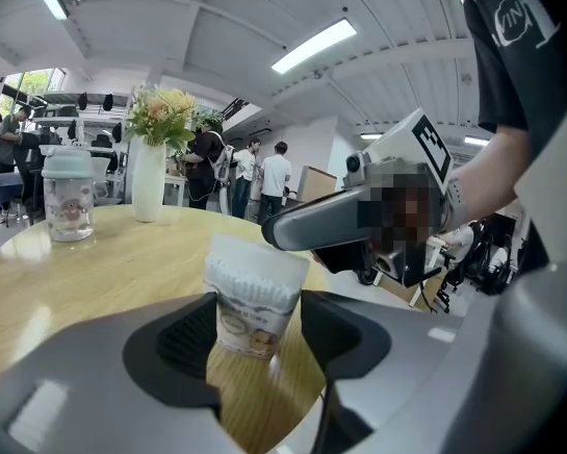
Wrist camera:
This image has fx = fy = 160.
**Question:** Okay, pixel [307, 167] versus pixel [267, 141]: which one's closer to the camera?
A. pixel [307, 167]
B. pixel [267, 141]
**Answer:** A. pixel [307, 167]

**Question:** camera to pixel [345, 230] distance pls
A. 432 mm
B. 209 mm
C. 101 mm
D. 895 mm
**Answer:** C. 101 mm

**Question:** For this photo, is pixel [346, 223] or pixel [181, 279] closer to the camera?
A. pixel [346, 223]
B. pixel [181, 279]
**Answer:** A. pixel [346, 223]

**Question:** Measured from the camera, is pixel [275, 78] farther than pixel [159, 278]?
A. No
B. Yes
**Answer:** B. Yes

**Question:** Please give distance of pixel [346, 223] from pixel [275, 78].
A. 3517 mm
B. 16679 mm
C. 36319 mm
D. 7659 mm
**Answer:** A. 3517 mm

